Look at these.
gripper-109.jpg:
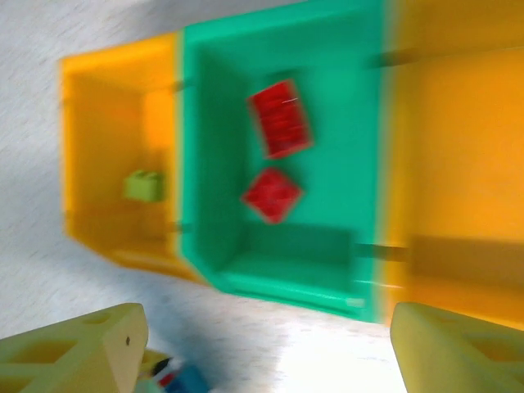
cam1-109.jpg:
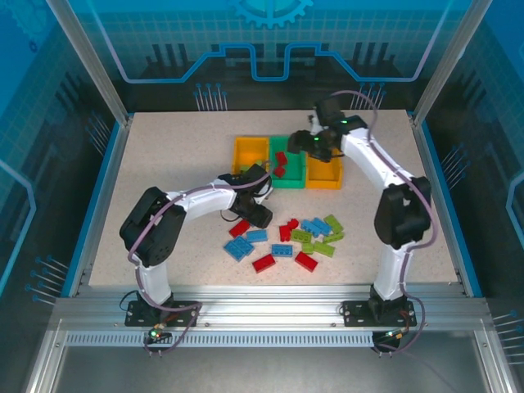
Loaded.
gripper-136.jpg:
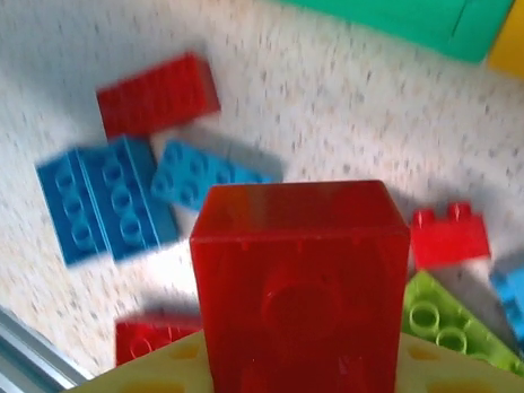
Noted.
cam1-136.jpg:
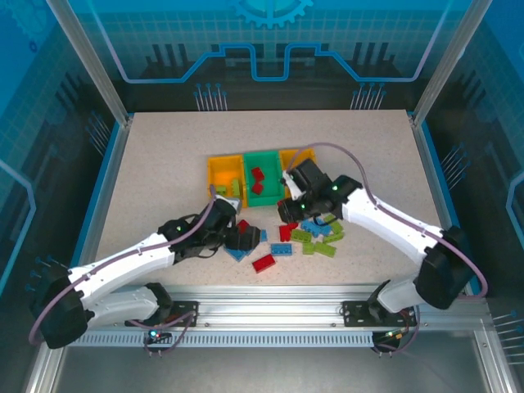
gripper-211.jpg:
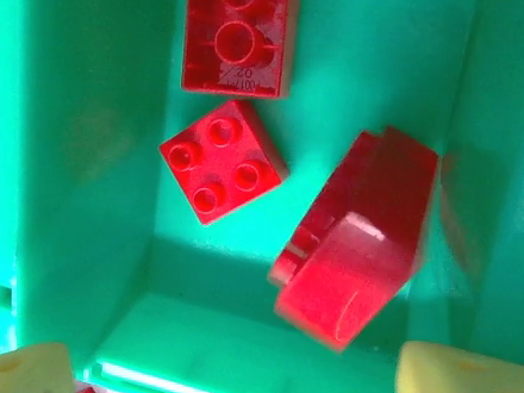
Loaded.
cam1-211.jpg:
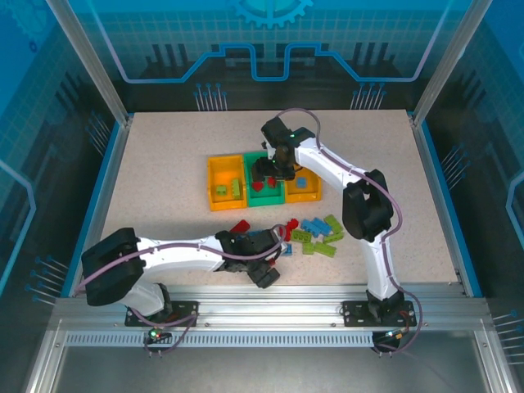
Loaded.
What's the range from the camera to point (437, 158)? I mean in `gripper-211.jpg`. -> The depth is 14.9 centimetres.
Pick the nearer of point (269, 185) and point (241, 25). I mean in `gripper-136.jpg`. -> It looks like point (269, 185) is nearer.
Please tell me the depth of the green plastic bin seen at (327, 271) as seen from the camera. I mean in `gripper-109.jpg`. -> 22.6 centimetres, roughly.
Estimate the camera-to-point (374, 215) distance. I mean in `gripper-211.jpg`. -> Roughly 11.2 centimetres from the viewpoint.
